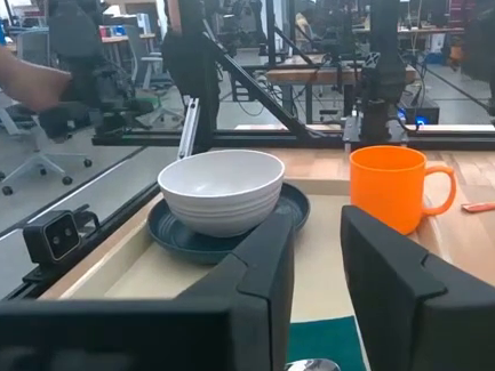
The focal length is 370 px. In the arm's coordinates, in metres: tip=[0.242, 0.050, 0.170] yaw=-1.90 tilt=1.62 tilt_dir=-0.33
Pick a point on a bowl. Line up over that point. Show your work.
Bowl: pixel (222, 184)
Where the gripper would land: below the picture
Gap right in the picture: about -0.107 m
Gap up in the picture: about 0.373 m
Picture right, in the arm's axes = (cos(yaw), sin(yaw)) = (cos(-1.90), sin(-1.90)) = (-0.323, -0.946)
Picture up, in the arm's axes = (-sin(yaw), cos(yaw)) = (0.946, -0.323)
Move = gap right * picture right + gap up * picture up = -0.107 * (-0.323, -0.946) + 0.373 * (0.946, -0.323) = (0.387, -0.019) m
Target = tip + move = (0.242, 0.050) + (0.387, -0.019) = (0.629, 0.031) m
Length of the move = sqrt(0.387^2 + (-0.019)^2) = 0.387 m
Lined up before the move (within 0.02 m)? 0.387 >= 0.02, so no
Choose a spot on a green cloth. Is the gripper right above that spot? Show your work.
Green cloth: pixel (326, 339)
Where the gripper would land: below the picture
Gap right in the picture: about 0.012 m
Gap up in the picture: about 0.135 m
Picture right, in the arm's axes = (cos(yaw), sin(yaw)) = (cos(-1.90), sin(-1.90)) = (-0.323, -0.946)
Picture up, in the arm's axes = (-sin(yaw), cos(yaw)) = (0.946, -0.323)
Move = gap right * picture right + gap up * picture up = 0.012 * (-0.323, -0.946) + 0.135 * (0.946, -0.323) = (0.124, -0.055) m
Target = tip + move = (0.242, 0.050) + (0.124, -0.055) = (0.366, -0.005) m
Length of the move = sqrt(0.124^2 + (-0.055)^2) = 0.136 m
Lined up (within 0.02 m)? 0.136 >= 0.02, so no
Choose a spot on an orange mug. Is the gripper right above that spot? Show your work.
Orange mug: pixel (399, 193)
Where the gripper would land: below the picture
Gap right in the picture: about 0.106 m
Gap up in the picture: about 0.277 m
Picture right, in the arm's axes = (cos(yaw), sin(yaw)) = (cos(-1.90), sin(-1.90)) = (-0.323, -0.946)
Picture up, in the arm's axes = (-sin(yaw), cos(yaw)) = (0.946, -0.323)
Move = gap right * picture right + gap up * picture up = 0.106 * (-0.323, -0.946) + 0.277 * (0.946, -0.323) = (0.228, -0.190) m
Target = tip + move = (0.242, 0.050) + (0.228, -0.190) = (0.470, -0.140) m
Length of the move = sqrt(0.228^2 + (-0.190)^2) = 0.297 m
Lined up (within 0.02 m)? 0.297 >= 0.02, so no
